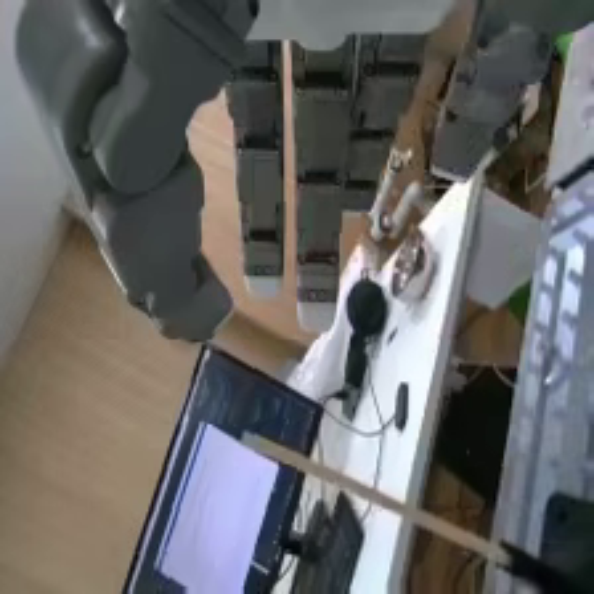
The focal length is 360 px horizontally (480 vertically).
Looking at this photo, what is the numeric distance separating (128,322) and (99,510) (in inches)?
37.05

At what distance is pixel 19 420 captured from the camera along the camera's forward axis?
2359 millimetres

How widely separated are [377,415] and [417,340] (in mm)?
159

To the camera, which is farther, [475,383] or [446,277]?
[475,383]

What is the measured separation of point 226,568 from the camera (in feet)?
2.728

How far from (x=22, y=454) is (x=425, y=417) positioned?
8.885 feet

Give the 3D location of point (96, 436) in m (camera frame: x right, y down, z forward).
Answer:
(-1.357, 0.706, 2.399)

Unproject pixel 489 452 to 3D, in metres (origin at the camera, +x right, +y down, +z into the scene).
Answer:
(0.408, 0.256, 0.782)

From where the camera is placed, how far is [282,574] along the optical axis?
107.0 centimetres

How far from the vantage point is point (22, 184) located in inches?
87.90

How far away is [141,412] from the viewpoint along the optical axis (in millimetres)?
2465

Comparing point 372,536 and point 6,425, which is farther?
point 6,425

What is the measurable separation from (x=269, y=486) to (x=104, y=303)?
2.249 m

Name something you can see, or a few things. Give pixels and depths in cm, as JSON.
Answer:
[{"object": "thin pale wooden chopstick", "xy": [385, 499], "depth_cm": 17.0}]

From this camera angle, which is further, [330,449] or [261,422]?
[330,449]

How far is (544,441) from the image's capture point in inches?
9.38

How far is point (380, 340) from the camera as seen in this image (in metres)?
0.898

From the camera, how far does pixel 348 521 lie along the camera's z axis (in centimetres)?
68.0
